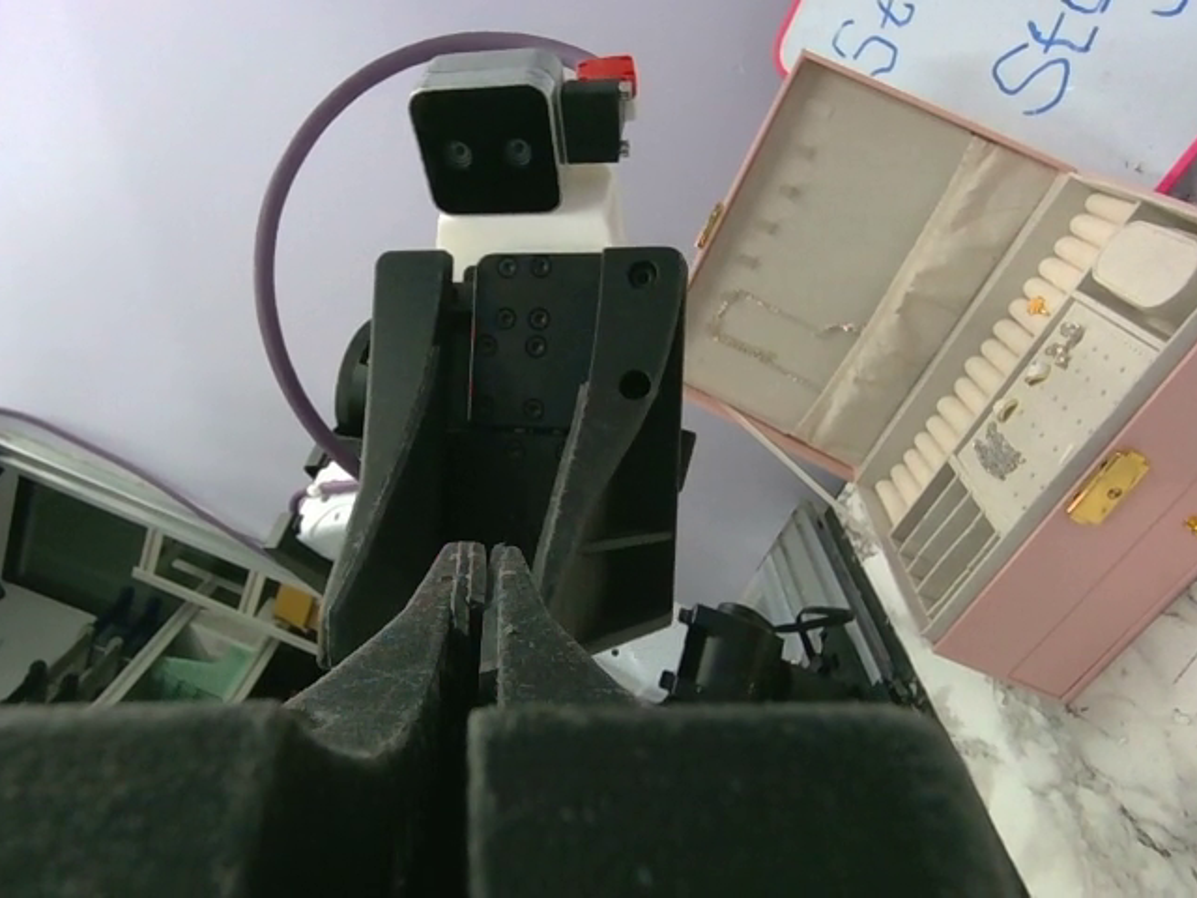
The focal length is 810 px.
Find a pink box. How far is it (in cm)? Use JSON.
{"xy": [990, 328], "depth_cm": 49.3}
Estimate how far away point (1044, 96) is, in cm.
50.4
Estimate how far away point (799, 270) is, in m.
0.537
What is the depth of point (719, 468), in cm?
84.2
